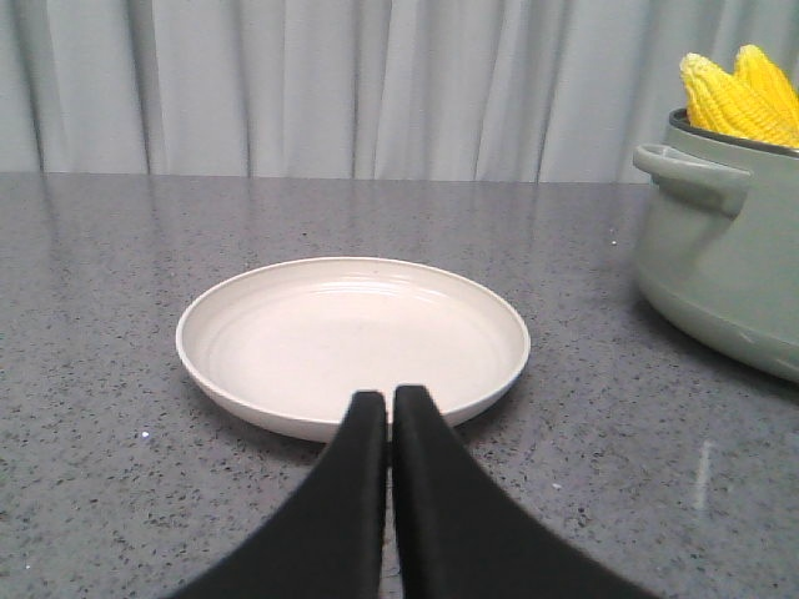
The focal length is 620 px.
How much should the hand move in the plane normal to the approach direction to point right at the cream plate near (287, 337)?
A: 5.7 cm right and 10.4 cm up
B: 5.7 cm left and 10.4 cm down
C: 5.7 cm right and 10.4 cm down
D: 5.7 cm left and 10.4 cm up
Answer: B
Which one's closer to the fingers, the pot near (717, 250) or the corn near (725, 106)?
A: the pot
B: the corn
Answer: A
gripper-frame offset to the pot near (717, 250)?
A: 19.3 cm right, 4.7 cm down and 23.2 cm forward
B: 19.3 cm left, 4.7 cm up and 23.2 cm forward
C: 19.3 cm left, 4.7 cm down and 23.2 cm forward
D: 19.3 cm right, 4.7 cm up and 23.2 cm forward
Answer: A
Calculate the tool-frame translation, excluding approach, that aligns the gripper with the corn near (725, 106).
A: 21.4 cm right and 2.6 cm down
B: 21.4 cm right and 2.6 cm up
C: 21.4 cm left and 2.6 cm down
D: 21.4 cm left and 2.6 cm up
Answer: B
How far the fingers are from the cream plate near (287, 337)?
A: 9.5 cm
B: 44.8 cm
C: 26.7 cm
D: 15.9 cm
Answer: C
